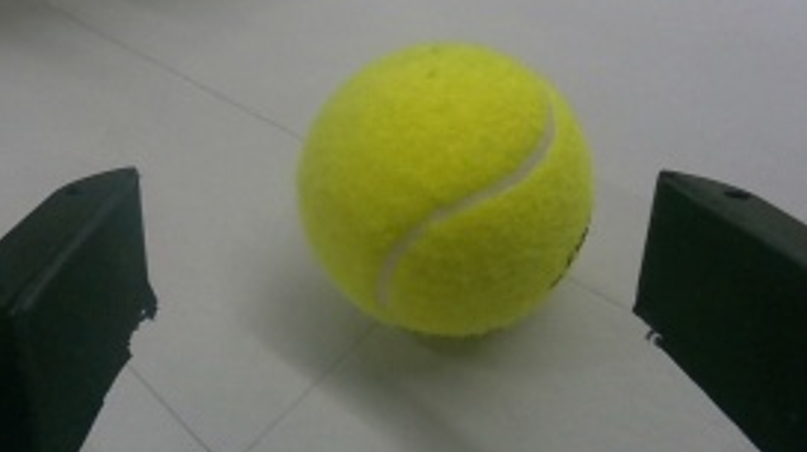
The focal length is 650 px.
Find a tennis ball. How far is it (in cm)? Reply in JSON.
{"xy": [444, 161], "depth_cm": 12.1}
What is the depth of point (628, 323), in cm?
15.8
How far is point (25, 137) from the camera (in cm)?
24.6
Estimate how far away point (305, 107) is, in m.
0.241
